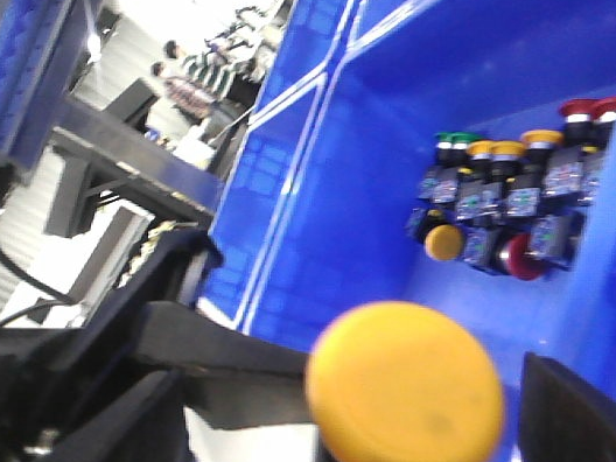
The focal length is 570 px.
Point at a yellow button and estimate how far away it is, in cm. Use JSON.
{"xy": [405, 390], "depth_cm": 11.5}
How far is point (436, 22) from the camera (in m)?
0.46
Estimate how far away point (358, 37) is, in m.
0.62
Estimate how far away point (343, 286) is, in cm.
62.2
